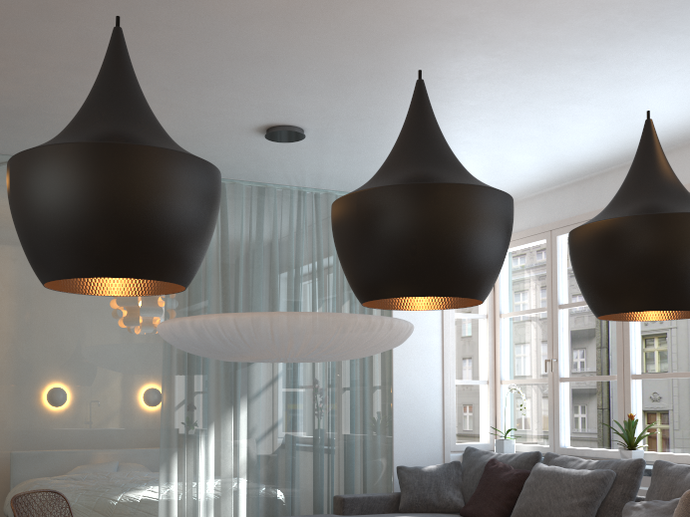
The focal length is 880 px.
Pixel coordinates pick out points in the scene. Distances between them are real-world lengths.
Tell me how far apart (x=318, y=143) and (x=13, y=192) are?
3.99 m

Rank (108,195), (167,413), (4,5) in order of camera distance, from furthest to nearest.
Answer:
(167,413) → (4,5) → (108,195)

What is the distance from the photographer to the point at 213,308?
20.0ft

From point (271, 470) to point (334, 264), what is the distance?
1.59 m

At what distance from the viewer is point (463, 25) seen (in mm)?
3912

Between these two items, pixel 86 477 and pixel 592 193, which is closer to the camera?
pixel 86 477

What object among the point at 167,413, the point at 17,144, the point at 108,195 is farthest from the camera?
the point at 167,413

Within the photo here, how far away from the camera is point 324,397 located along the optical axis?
21.0 ft

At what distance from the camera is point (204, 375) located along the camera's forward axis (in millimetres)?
5999

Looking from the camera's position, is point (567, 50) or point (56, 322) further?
point (56, 322)

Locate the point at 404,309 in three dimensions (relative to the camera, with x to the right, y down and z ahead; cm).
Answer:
(14, 12, 215)

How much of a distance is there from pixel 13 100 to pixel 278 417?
2792 millimetres

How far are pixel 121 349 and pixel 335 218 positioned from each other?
411 centimetres

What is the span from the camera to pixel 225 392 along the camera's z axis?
19.8 feet

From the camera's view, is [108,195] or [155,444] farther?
[155,444]

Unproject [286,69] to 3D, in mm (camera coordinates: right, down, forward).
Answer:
(-282, -895, 4341)

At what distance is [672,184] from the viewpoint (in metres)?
2.31

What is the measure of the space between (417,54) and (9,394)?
324 centimetres

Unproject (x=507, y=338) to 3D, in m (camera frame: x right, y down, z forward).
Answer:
(7.84, 3.89, 43.12)

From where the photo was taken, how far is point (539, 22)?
3.90 metres

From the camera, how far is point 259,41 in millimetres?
4017

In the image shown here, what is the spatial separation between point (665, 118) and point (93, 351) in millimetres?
3732

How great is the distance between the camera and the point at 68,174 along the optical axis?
1.54 meters
